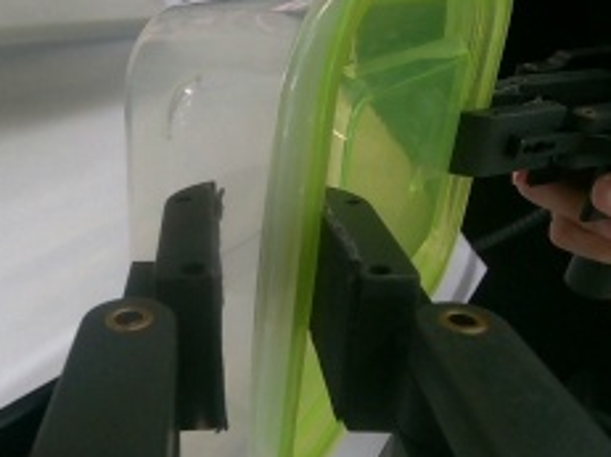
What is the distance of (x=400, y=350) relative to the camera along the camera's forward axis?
87mm

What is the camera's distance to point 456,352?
7.3 cm

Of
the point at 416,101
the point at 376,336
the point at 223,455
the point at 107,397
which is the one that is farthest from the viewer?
the point at 223,455

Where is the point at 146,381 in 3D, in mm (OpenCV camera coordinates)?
(-18, 17, 62)

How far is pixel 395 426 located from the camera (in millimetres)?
89

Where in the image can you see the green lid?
(379, 180)

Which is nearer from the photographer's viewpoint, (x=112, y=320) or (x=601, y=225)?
(x=112, y=320)

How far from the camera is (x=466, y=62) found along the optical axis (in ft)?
0.668

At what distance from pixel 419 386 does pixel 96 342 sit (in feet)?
0.144

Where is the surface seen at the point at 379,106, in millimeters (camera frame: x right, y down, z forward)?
(23, -39, 192)

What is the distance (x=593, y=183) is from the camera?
0.813 feet

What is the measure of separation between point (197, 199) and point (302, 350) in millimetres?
35

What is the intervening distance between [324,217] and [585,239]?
0.711 feet

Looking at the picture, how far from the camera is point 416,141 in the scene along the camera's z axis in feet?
0.677

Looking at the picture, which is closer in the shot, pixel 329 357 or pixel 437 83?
pixel 329 357

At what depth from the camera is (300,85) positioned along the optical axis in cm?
9.4

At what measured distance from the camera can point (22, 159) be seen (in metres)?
0.255
